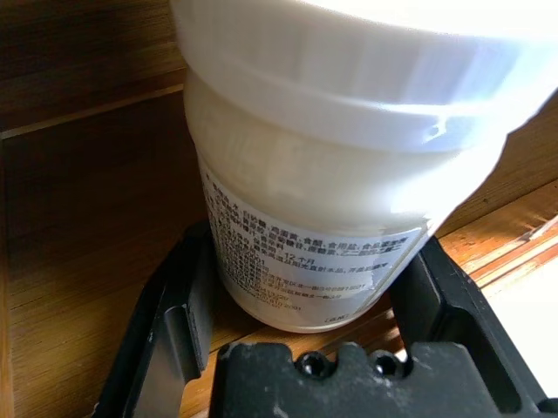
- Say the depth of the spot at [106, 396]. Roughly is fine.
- 2 in
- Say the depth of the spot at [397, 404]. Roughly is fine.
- 2 in
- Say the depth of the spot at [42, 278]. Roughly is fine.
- 4 in
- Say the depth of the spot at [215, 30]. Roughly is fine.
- 2 in
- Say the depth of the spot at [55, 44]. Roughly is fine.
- 6 in
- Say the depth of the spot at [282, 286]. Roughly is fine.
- 3 in
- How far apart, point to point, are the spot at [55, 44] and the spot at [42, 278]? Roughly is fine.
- 4 in
